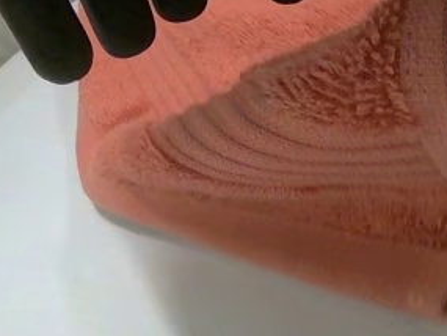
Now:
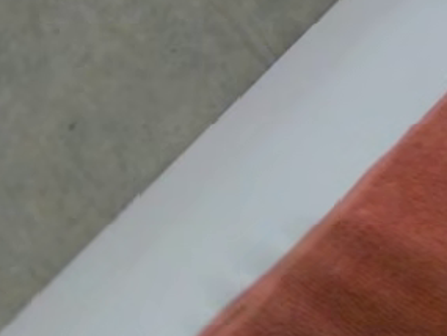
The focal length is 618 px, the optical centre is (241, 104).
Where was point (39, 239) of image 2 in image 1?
out of view
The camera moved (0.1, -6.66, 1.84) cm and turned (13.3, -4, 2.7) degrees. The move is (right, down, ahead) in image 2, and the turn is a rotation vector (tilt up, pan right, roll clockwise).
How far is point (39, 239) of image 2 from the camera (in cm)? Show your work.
In image 1: out of view, so can't triangulate
Estimated depth ≈ 61.5 cm
